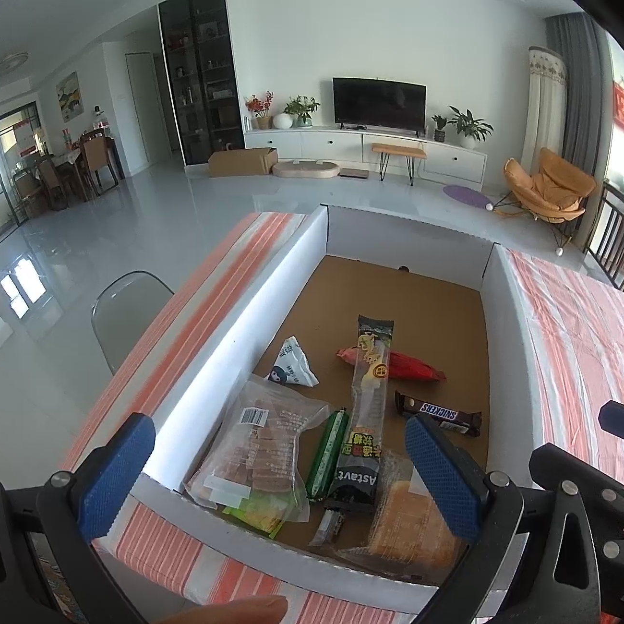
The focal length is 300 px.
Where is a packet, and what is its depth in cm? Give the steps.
Location: (291, 367)
Edges: (277, 356), (312, 373)
Span in pixels = sqrt((312 - 277)^2 + (373 - 356)^2) = 39 px
Physical span ≈ 3.9 cm
Distance from the camera = focal length * physical span / span in pixels = 300 * 3.9 / 39 = 30.0 cm
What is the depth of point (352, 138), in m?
2.265
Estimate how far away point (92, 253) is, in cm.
196.7
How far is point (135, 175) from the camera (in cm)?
347.7
